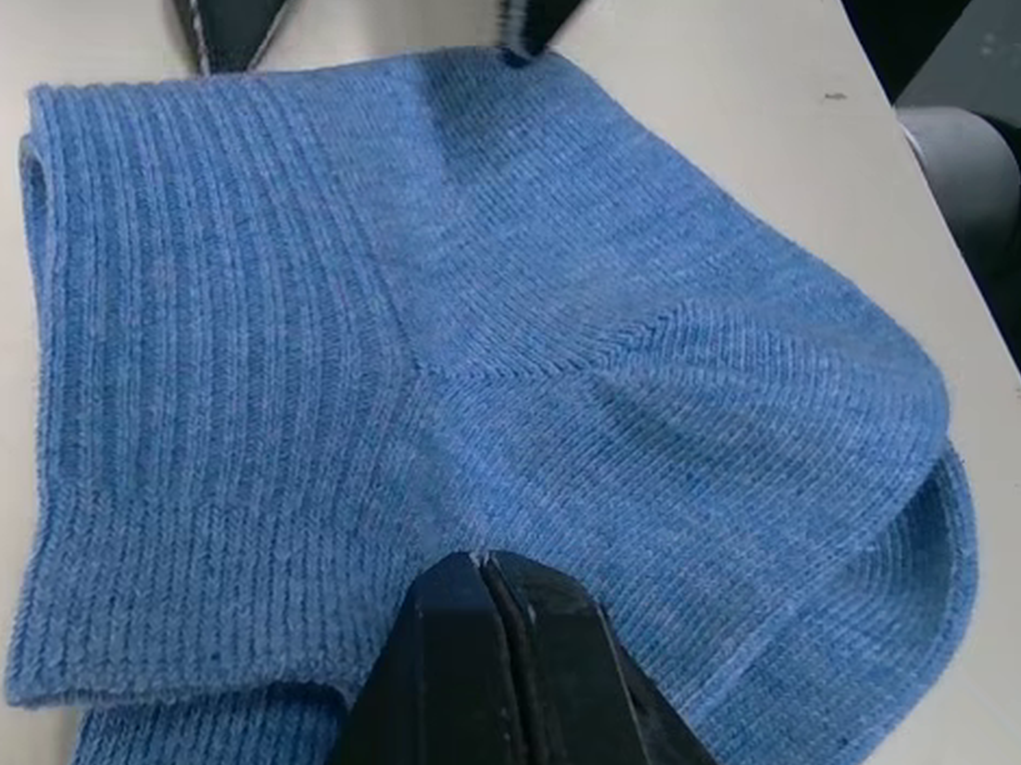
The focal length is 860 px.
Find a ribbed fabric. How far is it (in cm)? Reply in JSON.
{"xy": [379, 318], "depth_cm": 10.8}
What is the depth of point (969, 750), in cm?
9.6
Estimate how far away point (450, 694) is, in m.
0.07
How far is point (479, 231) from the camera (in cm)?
12.1
